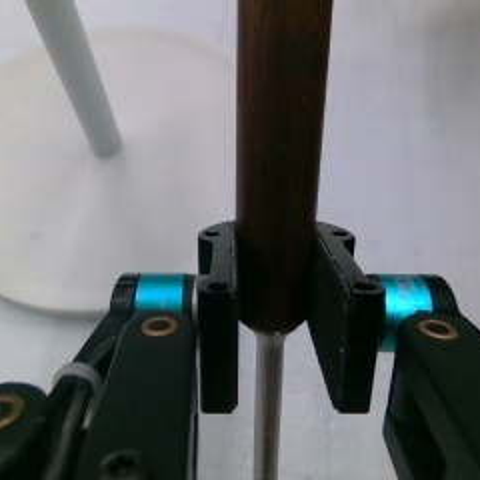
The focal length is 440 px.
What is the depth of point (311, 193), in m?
0.092
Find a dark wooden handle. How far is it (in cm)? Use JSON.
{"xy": [285, 27], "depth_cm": 7.6}
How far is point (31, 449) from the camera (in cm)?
5.2
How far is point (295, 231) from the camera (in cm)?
9.4
